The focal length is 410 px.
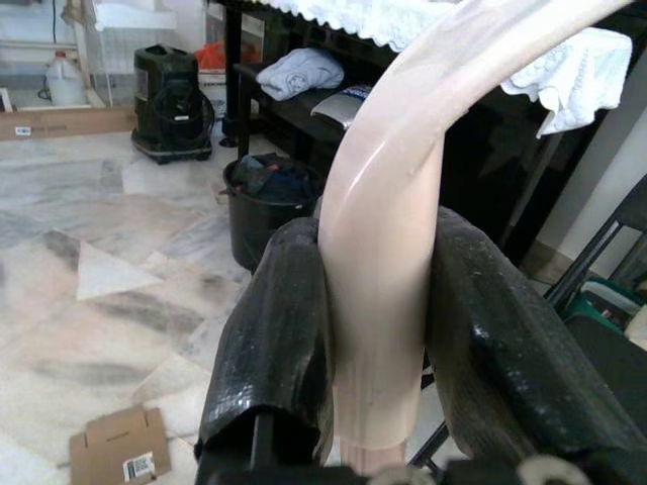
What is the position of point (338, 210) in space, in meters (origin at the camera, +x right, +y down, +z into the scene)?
(0.002, -0.004, 0.067)

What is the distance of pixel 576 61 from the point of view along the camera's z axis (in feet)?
2.324

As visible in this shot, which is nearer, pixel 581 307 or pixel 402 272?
pixel 402 272

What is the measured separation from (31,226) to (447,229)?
56.28 inches

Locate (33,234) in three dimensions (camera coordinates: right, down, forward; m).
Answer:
(-0.833, -0.001, 1.176)

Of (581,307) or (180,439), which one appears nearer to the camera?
(180,439)

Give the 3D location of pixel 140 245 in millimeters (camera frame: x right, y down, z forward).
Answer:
(-543, 28, 1208)

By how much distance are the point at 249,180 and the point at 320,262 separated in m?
1.048

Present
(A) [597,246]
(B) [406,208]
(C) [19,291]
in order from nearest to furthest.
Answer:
(B) [406,208]
(A) [597,246]
(C) [19,291]

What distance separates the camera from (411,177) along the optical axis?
0.063 m

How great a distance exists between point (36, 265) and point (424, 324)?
1.273 m

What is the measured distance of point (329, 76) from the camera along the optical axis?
1229mm

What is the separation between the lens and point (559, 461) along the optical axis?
63 mm

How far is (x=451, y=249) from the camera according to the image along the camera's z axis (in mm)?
70

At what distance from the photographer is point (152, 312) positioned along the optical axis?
101.7cm

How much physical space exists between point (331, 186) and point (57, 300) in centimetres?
114.9

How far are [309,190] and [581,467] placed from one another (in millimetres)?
1067

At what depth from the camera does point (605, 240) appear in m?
0.701

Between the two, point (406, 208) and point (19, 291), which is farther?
point (19, 291)

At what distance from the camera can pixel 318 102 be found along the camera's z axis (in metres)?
1.129

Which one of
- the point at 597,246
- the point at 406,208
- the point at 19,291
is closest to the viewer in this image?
the point at 406,208

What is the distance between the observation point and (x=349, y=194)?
0.065m

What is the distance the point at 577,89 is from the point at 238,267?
91.1 centimetres
